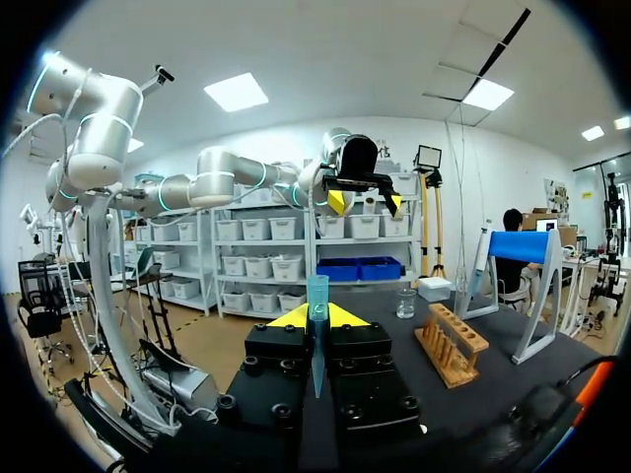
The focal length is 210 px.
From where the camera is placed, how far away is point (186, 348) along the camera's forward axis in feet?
4.643

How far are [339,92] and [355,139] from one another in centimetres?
225.5

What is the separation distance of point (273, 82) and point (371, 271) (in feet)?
7.437

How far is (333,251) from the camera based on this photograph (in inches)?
103.66

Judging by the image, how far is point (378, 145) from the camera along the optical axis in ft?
8.363

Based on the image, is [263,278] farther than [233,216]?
No

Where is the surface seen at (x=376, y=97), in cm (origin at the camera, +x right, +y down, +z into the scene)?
(69.3, -163.2, 211.1)

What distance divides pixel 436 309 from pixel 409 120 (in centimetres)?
290.4

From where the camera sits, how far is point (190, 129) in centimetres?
251.1

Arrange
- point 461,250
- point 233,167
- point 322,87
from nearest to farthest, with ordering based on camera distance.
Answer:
1. point 233,167
2. point 322,87
3. point 461,250

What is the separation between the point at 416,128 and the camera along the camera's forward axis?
2.479 m

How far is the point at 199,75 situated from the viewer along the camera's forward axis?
143.7 cm

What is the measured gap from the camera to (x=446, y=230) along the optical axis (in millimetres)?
2384

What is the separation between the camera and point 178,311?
221.0 centimetres

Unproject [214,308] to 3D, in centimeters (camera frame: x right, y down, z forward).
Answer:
(-147.4, 110.7, 250.2)

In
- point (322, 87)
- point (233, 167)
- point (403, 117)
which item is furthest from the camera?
point (403, 117)

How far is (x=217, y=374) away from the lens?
1.147 m

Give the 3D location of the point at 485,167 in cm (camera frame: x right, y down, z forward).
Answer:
(252.5, -95.9, 231.0)

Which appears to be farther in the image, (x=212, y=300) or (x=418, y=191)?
(x=212, y=300)

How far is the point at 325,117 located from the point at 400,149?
113.5 cm

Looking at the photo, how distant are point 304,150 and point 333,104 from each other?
2.437ft

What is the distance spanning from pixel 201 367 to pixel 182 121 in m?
3.053

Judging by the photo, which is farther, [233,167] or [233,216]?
[233,216]
